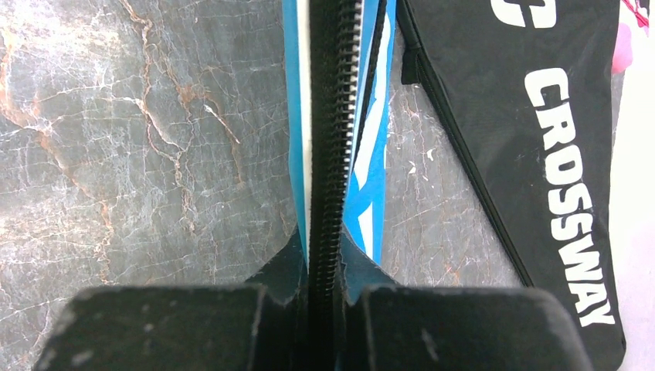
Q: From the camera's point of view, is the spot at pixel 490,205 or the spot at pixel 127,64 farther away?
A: The spot at pixel 490,205.
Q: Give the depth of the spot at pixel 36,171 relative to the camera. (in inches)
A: 7.3 inches.
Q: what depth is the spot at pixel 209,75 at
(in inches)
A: 8.7 inches.
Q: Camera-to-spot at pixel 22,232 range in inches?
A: 7.3 inches.
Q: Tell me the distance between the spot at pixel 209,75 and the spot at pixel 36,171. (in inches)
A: 4.4 inches.
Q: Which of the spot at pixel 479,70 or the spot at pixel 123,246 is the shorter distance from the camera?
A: The spot at pixel 123,246.
